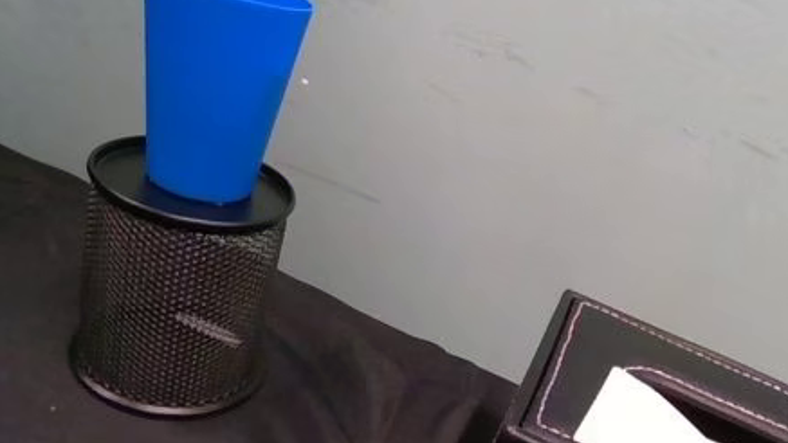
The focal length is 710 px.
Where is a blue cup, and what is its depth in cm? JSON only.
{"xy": [226, 31], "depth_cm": 24.9}
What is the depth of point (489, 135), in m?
0.677
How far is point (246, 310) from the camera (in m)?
0.304
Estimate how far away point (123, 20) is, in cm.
75.0
